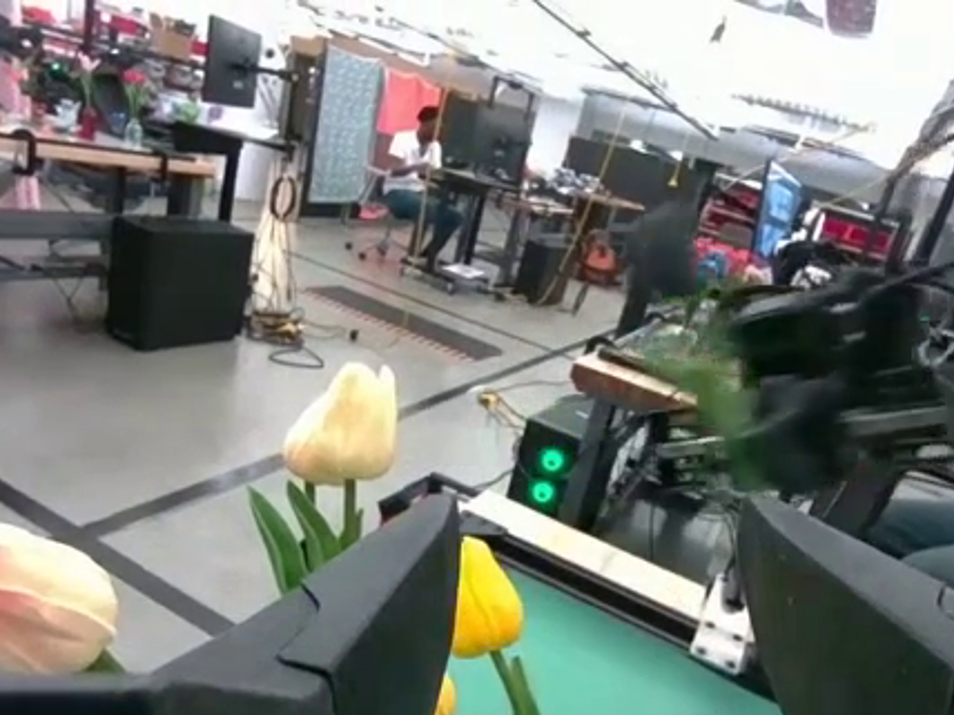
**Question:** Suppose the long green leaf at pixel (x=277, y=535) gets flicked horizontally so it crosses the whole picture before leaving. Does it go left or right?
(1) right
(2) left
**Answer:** 1

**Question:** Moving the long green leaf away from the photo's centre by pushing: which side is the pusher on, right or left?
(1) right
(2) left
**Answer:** 1

